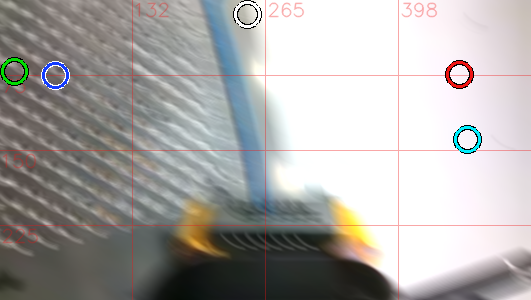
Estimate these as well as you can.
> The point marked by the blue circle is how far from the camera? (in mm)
around 332 millimeters
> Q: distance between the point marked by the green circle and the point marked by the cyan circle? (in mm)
around 479 millimeters
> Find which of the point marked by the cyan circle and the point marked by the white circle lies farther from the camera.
the point marked by the cyan circle
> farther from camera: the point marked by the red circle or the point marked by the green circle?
the point marked by the red circle
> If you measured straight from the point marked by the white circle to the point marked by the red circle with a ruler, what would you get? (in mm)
around 268 millimeters
